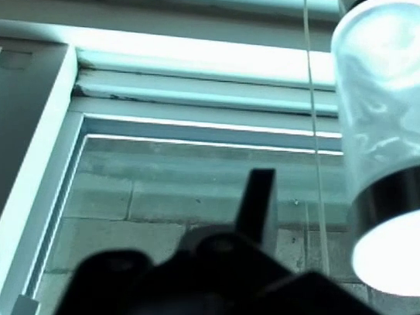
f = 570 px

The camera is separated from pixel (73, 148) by 370mm.
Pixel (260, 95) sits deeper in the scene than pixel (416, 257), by 249mm.
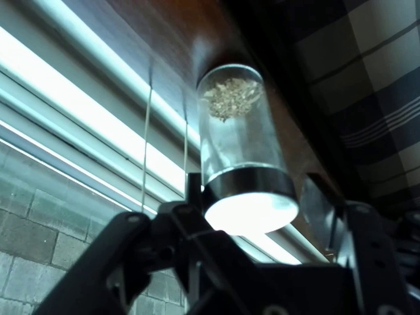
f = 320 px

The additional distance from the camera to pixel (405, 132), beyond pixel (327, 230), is 463mm.
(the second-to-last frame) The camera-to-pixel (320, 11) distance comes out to 357mm.
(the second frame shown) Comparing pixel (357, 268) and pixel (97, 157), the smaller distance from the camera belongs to pixel (357, 268).
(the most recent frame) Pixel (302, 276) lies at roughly 93mm from the camera.
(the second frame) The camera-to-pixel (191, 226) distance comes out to 112mm.
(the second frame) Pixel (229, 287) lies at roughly 77mm from the camera.
